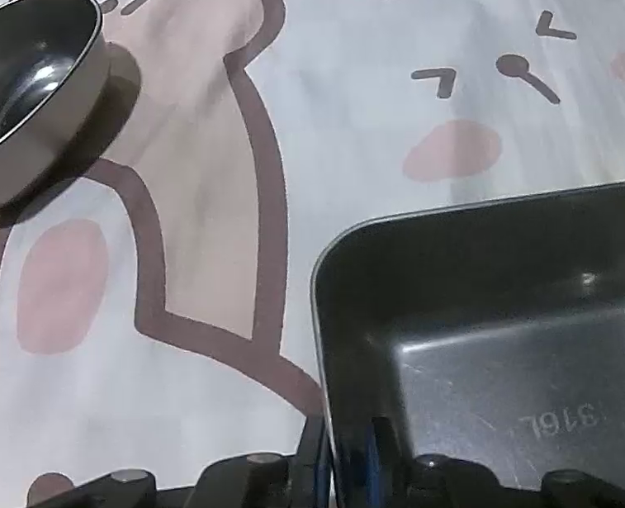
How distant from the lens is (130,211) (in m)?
0.250

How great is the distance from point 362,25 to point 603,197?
0.180m

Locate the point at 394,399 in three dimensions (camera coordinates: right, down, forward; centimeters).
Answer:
(2.6, 4.6, 18.9)

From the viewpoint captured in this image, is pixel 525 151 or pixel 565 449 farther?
pixel 525 151

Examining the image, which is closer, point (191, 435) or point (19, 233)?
point (191, 435)

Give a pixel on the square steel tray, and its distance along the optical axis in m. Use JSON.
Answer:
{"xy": [534, 346], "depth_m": 0.194}

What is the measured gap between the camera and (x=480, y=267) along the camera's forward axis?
185 millimetres

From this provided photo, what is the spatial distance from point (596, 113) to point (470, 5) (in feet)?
0.316

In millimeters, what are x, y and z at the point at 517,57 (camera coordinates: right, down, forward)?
(103, -101, 292)

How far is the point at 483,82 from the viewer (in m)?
0.282

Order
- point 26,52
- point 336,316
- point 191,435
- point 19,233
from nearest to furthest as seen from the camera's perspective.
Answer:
point 336,316, point 191,435, point 19,233, point 26,52

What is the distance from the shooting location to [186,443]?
0.199 m

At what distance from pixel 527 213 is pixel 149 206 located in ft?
0.498

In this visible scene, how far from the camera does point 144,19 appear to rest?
0.319 meters

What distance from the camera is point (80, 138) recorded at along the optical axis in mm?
274

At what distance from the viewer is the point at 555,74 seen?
0.285 metres

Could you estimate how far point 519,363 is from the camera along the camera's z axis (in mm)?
192

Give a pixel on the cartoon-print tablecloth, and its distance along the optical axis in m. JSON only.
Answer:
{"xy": [435, 16], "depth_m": 0.310}

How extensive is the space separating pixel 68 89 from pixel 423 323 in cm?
17.0
